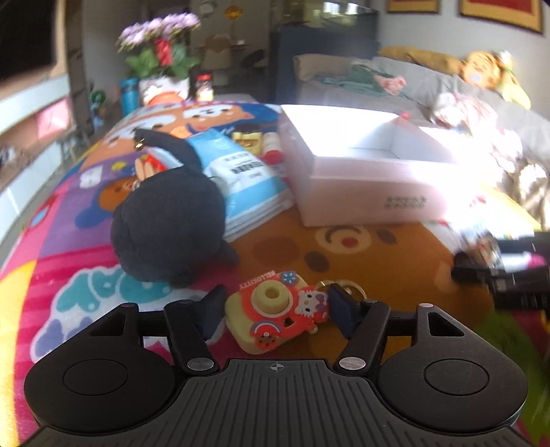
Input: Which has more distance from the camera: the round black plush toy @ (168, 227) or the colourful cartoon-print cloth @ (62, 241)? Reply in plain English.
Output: Of the colourful cartoon-print cloth @ (62, 241) and the round black plush toy @ (168, 227), the more remote from the camera is the colourful cartoon-print cloth.
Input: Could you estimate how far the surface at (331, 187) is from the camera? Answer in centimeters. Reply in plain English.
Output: Relative to the camera, the surface at (331, 187) sits at a depth of 20.9 centimeters.
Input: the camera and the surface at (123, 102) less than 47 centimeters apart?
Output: nope
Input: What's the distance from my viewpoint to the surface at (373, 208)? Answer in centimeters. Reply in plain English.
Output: The camera is separated from the surface at (373, 208) by 22.7 centimeters.
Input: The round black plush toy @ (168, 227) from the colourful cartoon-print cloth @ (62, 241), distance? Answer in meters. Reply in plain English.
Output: As the crow flies, the round black plush toy @ (168, 227) to the colourful cartoon-print cloth @ (62, 241) is 0.159 meters.
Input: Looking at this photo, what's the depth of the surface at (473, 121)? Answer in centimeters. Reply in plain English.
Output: The z-distance from the camera to the surface at (473, 121) is 79.5 centimeters.
